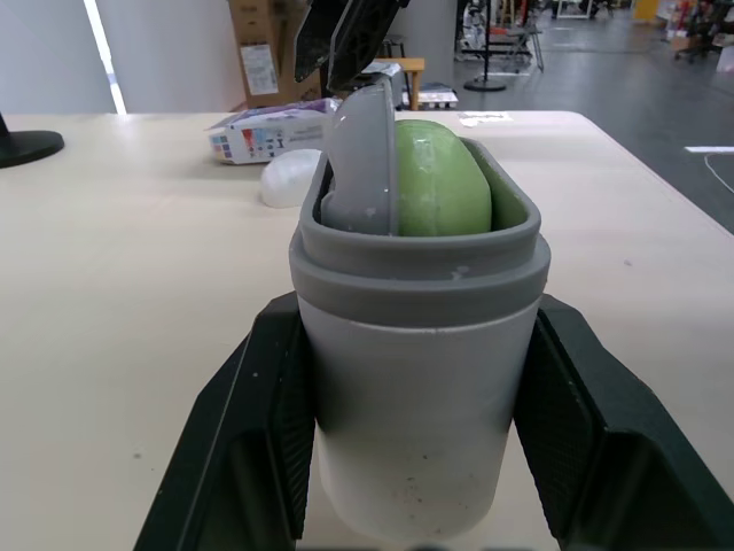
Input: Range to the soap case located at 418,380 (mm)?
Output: Roughly 67 millimetres from the viewpoint.
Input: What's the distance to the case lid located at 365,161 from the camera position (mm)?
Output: 70 millimetres, roughly.
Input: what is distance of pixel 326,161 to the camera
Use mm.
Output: Pixel 326,161 sits about 80 millimetres away.
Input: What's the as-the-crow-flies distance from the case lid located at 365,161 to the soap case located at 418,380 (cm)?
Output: My estimate is 3.4 centimetres.
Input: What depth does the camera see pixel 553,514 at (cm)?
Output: 7.1 centimetres, roughly.
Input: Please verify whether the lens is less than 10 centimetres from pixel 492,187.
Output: Yes.
